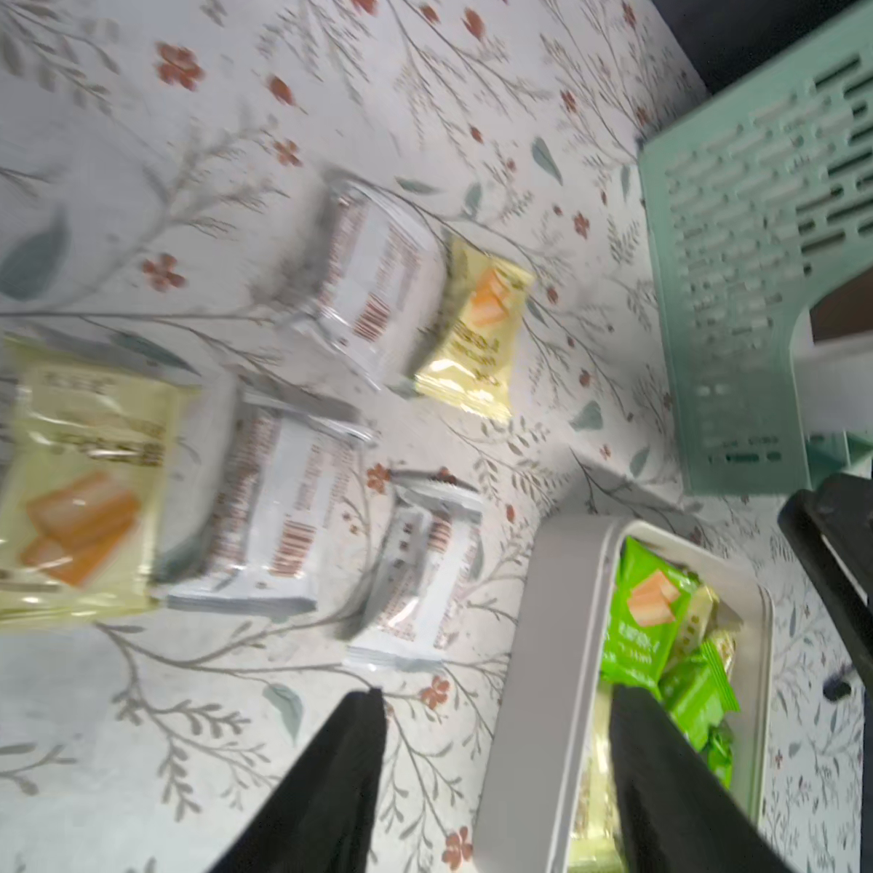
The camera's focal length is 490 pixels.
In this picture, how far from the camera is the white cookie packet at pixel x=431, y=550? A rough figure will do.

Close to 22 cm.

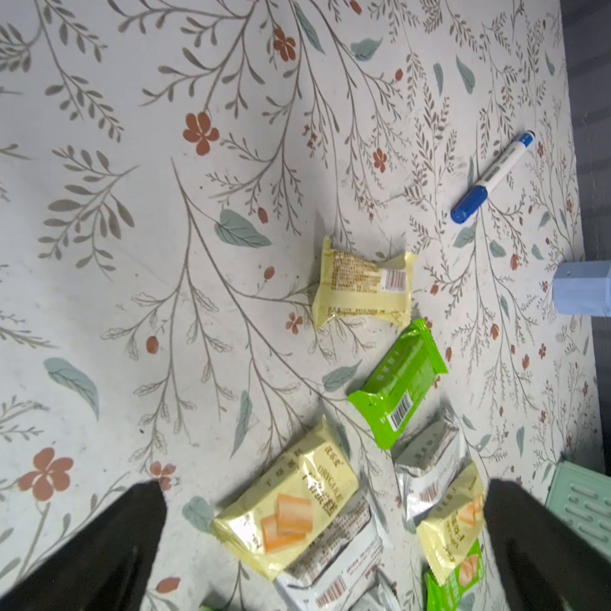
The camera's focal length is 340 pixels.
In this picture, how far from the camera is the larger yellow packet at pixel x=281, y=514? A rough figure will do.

Close to 19 cm.

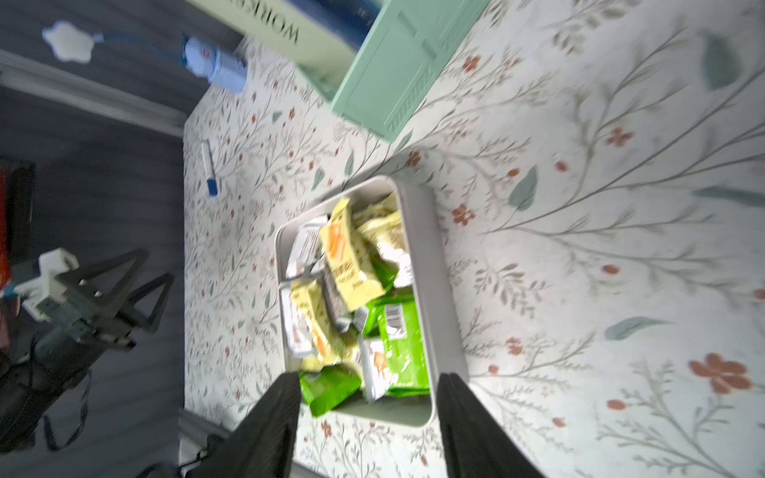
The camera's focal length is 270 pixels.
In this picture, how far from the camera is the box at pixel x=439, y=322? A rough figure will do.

Close to 22 cm.

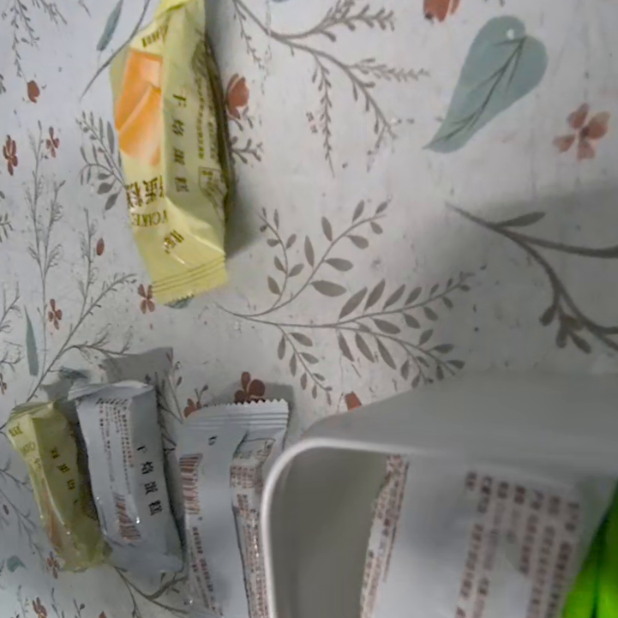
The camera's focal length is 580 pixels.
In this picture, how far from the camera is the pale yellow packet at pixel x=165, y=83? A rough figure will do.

Close to 18 cm.

